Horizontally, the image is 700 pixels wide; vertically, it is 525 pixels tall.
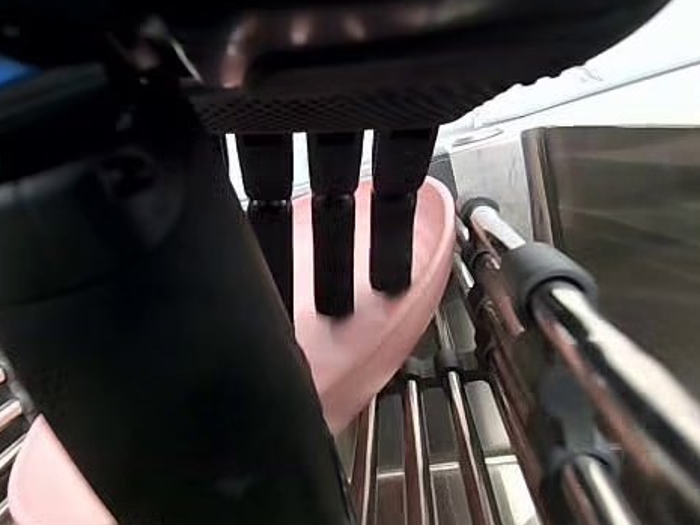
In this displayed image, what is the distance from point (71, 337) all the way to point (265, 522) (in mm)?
41

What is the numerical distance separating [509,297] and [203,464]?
0.07m

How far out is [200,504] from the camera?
0.209 ft

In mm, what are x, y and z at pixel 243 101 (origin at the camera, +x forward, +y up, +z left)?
(67, 24, 16)

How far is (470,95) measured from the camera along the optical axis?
7.0cm

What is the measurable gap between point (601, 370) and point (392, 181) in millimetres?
77

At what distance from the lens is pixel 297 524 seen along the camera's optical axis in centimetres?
7.2

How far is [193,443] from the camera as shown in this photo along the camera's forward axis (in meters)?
0.06

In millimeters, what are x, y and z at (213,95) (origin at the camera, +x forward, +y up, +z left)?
(62, 24, 19)

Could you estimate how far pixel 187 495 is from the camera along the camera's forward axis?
2.46 inches

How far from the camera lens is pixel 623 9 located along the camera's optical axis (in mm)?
57

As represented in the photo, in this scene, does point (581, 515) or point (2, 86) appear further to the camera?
point (581, 515)

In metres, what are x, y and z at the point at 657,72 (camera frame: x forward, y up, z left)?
(0.355, 0.142, -0.229)

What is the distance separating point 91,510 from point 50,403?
0.266 ft

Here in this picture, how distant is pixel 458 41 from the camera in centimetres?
5.4

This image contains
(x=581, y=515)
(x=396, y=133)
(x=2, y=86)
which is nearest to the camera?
(x=2, y=86)

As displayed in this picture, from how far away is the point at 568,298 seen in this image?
8.1cm

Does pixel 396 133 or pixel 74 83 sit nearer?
pixel 74 83

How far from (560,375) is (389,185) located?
0.231ft

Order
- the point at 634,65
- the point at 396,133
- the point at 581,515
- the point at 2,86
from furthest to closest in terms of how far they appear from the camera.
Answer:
the point at 634,65
the point at 396,133
the point at 581,515
the point at 2,86

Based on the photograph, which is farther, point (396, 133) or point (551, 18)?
point (396, 133)

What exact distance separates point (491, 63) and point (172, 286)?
48 mm

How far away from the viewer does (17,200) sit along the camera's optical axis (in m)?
0.04
